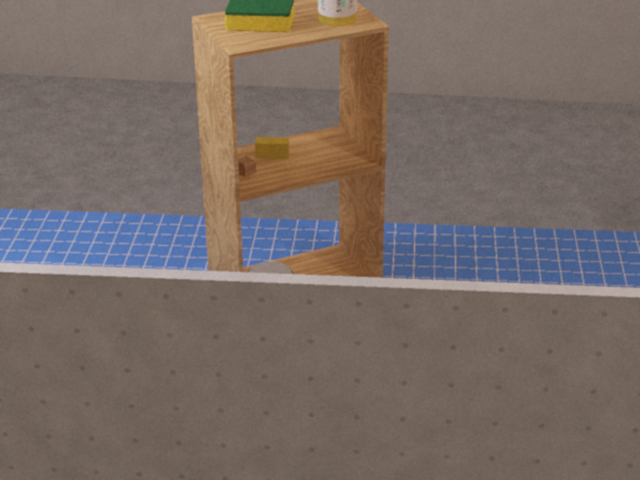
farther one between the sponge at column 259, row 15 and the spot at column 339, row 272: the spot at column 339, row 272
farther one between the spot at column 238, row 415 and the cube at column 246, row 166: the cube at column 246, row 166
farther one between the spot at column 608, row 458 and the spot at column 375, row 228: the spot at column 375, row 228
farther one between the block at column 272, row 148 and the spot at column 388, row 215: the spot at column 388, row 215
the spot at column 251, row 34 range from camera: 194 cm
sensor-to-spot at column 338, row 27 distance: 196 cm
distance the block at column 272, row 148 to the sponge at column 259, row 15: 26 cm
